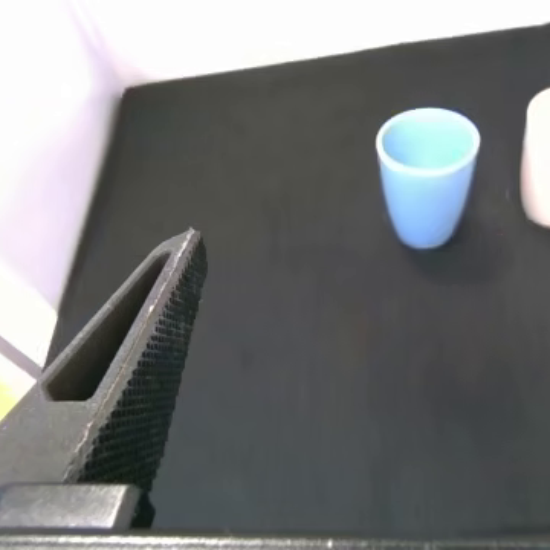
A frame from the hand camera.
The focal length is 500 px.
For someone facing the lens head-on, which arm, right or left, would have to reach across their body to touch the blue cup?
right
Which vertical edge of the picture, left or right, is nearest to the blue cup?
right
